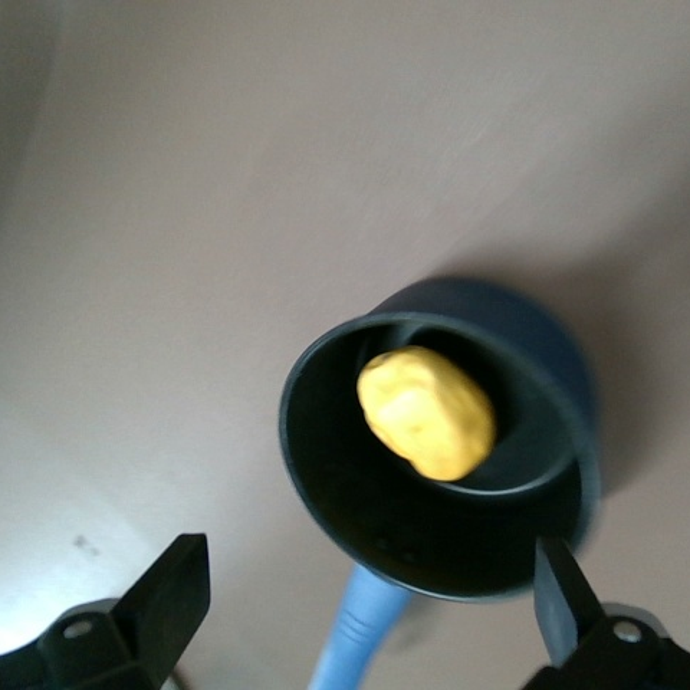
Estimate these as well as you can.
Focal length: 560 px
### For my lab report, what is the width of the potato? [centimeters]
8.5 cm.

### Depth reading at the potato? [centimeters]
30.7 cm.

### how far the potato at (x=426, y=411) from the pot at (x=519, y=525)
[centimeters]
9.7 cm.

